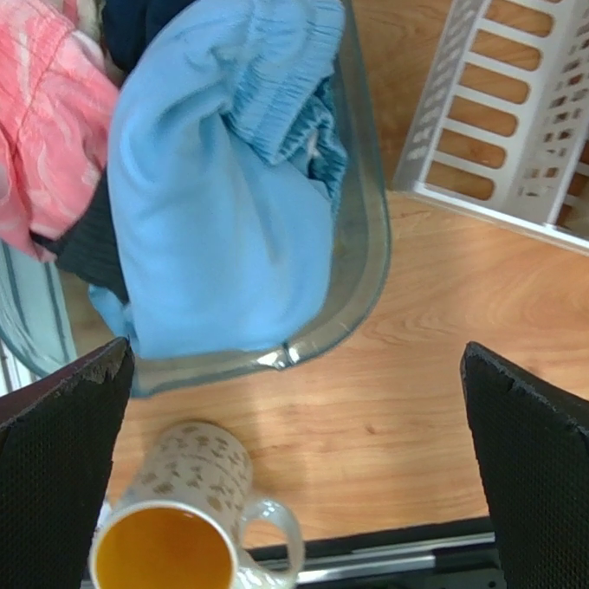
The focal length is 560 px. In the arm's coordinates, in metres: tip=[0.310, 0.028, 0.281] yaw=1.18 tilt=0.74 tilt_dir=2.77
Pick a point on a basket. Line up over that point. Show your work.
Basket: at (372, 244)
Spot straight below the gripper: (303, 275)
Error right in the picture ≈ 0.041 m
Error up in the picture ≈ 0.017 m
Picture right, in the arm's axes = (cos(yaw), sin(yaw)) = (cos(1.18), sin(1.18)) = (0.381, 0.925)
Picture up, in the arm's axes = (-sin(yaw), cos(yaw)) = (-0.925, 0.381)
Move = error right · picture right + error up · picture up = 0.041 · (0.381, 0.925) + 0.017 · (-0.925, 0.381) = (0.000, 0.044) m
Goal = tip + move = (0.310, 0.028) + (0.000, 0.044) = (0.310, 0.072) m
Distance to move = √(0.000² + 0.044²) = 0.044 m
Already lined up (within 0.02 m)? 0.044 ≥ 0.02, so no
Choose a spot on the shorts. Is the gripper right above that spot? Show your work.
Shorts: at (212, 213)
Spot straight below the gripper: (303, 275)
Error right in the picture ≈ -0.041 m
Error up in the picture ≈ 0.035 m
Picture right, in the arm's axes = (cos(yaw), sin(yaw)) = (cos(1.18), sin(1.18)) = (0.381, 0.925)
Picture up, in the arm's axes = (-sin(yaw), cos(yaw)) = (-0.925, 0.381)
Move = error right · picture right + error up · picture up = -0.041 · (0.381, 0.925) + 0.035 · (-0.925, 0.381) = (-0.048, -0.025) m
Goal = tip + move = (0.310, 0.028) + (-0.048, -0.025) = (0.262, 0.003) m
Distance to move = √((-0.048)² + (-0.025)²) = 0.054 m
Lined up (within 0.02 m)? 0.054 ≥ 0.02, so no
